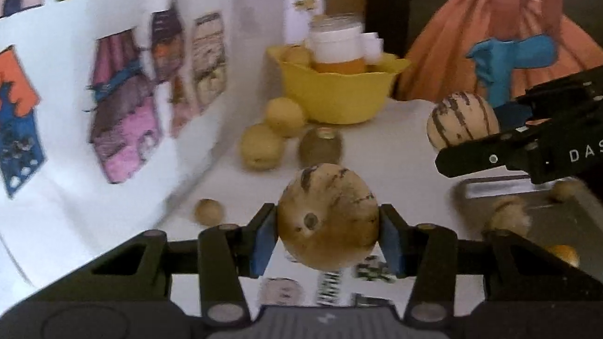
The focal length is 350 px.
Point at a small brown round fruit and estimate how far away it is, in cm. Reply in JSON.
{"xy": [328, 210], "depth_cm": 13.9}
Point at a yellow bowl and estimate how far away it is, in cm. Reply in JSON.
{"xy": [333, 98], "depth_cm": 49.1}
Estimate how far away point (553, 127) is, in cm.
14.1
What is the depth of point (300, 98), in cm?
51.1
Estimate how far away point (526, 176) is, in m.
0.40
